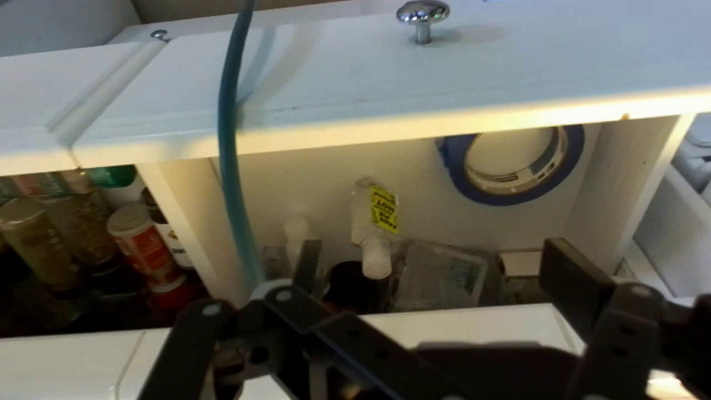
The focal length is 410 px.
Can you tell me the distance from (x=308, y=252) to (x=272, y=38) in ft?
0.638

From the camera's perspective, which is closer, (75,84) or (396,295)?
(75,84)

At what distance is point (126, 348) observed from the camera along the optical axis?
0.311 metres

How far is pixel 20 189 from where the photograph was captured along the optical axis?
0.337 meters

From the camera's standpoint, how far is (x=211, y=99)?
225 mm

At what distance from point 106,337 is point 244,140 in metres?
0.228

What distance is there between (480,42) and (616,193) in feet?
0.612

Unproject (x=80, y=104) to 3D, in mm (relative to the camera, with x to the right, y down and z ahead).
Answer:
(-158, -57, 233)

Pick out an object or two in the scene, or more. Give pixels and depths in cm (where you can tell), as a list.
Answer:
- clear box (439, 278)
- small clear bottle (362, 216)
- blue tape roll (472, 180): 35.3 cm

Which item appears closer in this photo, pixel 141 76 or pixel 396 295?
pixel 141 76

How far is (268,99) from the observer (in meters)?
0.219

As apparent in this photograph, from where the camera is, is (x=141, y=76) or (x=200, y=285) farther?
(x=200, y=285)

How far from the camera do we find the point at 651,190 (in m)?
0.301

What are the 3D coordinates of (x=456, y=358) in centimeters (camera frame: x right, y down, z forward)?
(2.2, 3.5, 9.2)

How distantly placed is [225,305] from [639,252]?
0.367m

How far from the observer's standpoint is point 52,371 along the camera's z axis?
0.982 feet

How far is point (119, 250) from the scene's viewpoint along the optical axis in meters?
0.392

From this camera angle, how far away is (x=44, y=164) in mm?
208
